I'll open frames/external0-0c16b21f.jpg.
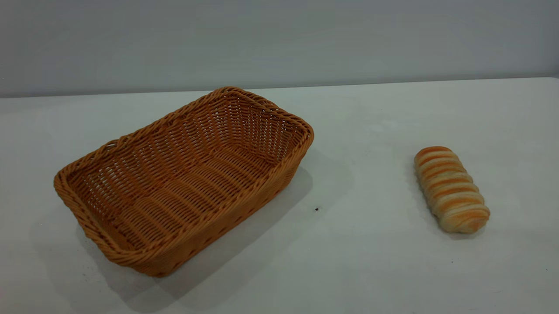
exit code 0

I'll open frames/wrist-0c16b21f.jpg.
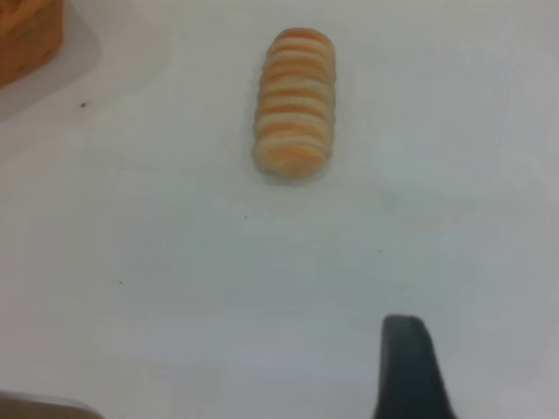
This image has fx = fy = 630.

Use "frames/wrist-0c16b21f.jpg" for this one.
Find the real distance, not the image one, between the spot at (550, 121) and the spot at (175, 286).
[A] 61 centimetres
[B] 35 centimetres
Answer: [B]
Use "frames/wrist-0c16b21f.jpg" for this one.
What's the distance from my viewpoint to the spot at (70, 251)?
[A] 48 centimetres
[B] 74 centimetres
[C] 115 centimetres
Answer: [A]
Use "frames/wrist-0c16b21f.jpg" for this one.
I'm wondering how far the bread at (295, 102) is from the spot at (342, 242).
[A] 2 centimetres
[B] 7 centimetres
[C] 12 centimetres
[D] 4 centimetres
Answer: [C]
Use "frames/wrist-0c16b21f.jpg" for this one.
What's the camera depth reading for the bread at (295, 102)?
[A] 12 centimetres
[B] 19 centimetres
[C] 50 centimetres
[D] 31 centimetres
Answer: [C]
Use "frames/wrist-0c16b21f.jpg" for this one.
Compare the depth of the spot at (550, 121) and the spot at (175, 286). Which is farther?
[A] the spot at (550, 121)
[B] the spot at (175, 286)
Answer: [A]
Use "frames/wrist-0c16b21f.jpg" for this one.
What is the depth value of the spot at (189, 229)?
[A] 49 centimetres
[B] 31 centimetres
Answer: [A]
